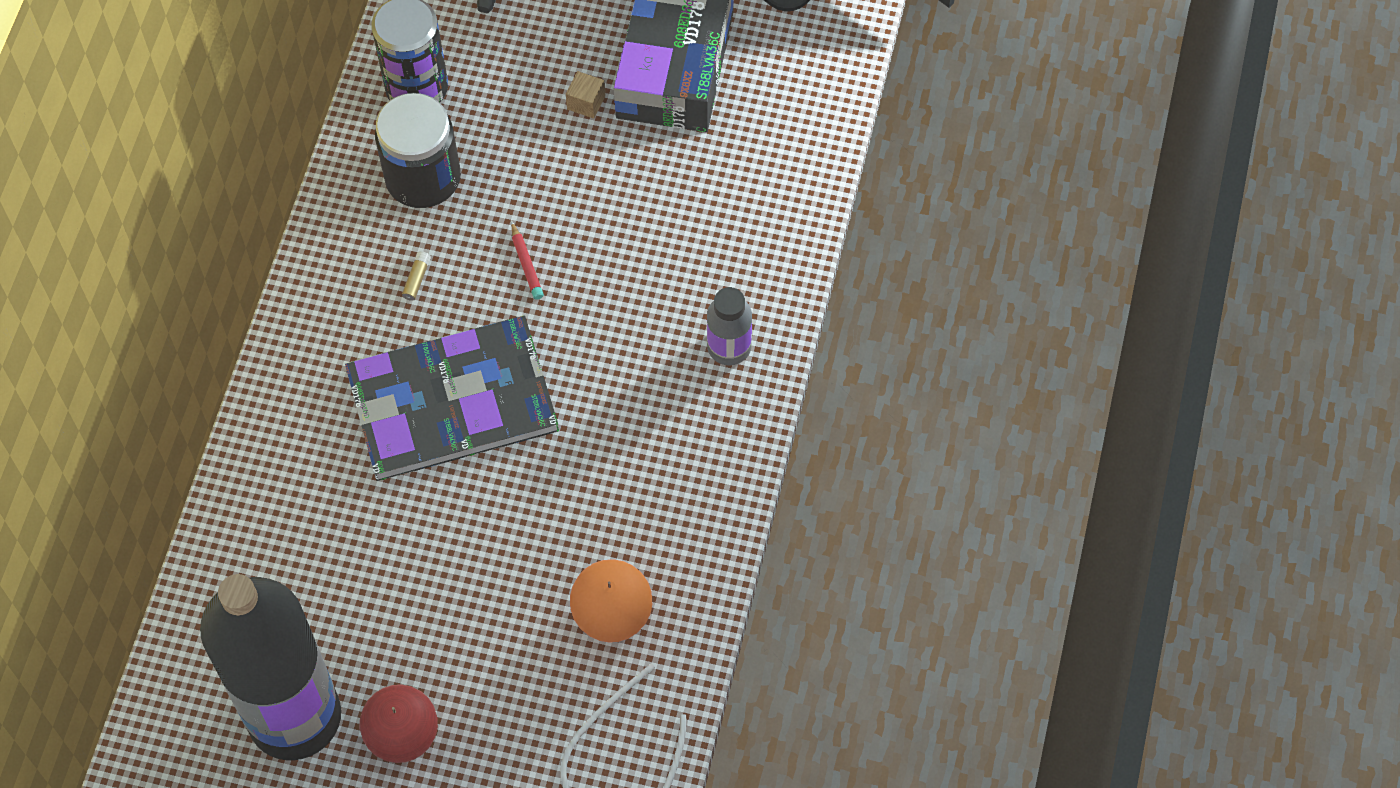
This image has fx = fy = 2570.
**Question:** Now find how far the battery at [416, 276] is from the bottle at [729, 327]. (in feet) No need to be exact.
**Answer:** 1

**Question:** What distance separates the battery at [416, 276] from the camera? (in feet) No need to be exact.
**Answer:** 8

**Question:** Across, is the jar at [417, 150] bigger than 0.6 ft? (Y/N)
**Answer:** N.

